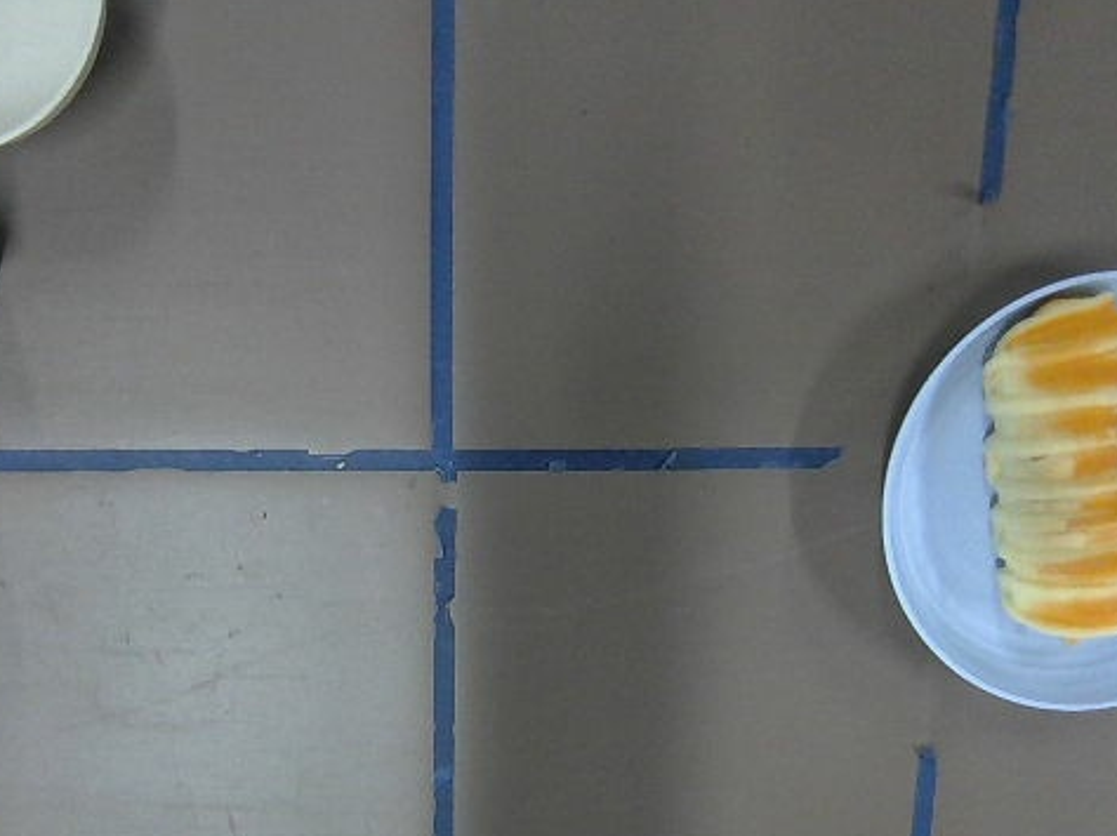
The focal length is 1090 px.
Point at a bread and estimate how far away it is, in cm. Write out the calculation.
Position in the image: (1063, 380)
Opposite edges: (1062, 300), (1080, 638)
Apparent size = √((1080 - 1062)² + (638 - 300)²) = 338 px
Physical size ≈ 15.0 cm
Depth = focal length × physical size / apparent size = 1090 × 15.0 / 338 = 48.4 cm
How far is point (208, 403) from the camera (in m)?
0.503
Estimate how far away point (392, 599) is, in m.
0.523
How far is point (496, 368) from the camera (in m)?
0.501
